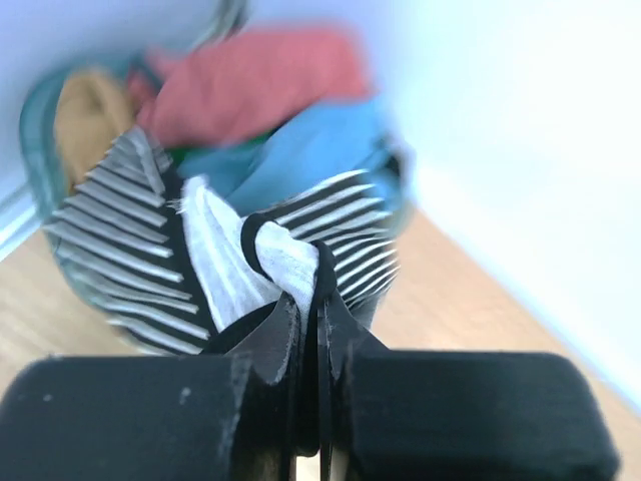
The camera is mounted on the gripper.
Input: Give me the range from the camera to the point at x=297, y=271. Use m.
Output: About 0.139 m
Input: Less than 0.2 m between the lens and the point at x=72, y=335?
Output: No
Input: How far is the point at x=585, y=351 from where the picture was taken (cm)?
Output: About 64.9 cm
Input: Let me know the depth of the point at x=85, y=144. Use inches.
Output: About 12.7 in
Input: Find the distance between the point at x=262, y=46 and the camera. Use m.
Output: About 0.381 m
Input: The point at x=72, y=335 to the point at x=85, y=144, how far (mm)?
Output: About 183 mm
